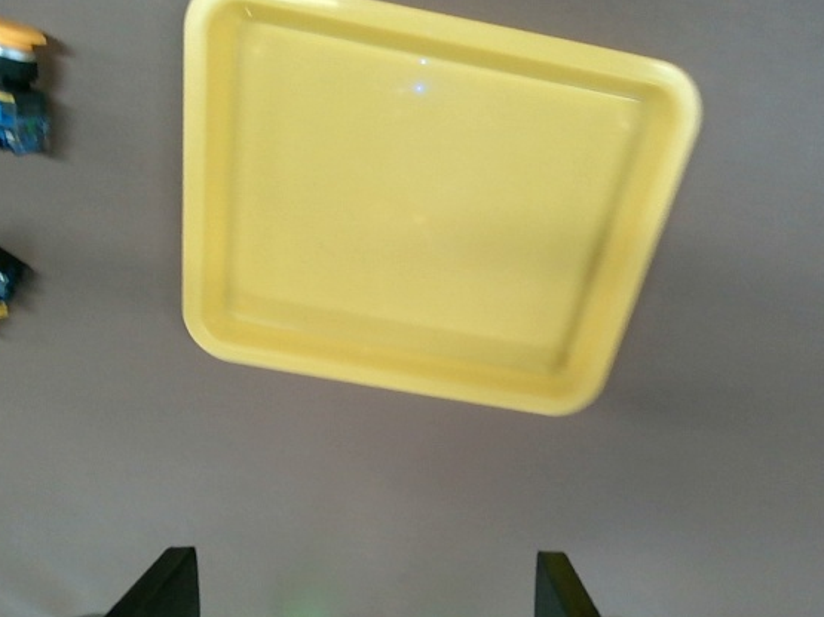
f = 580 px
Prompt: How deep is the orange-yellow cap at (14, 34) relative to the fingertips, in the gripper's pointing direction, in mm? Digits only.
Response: 227

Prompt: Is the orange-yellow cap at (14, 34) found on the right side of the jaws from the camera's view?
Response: no

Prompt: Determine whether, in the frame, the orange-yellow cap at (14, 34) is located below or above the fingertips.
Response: above

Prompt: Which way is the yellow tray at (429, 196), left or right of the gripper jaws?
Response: right

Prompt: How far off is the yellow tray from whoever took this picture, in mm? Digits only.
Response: 421

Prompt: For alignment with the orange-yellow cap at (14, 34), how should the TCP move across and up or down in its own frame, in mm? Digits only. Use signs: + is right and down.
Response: [-238, -238]

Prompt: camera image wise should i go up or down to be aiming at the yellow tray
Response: up

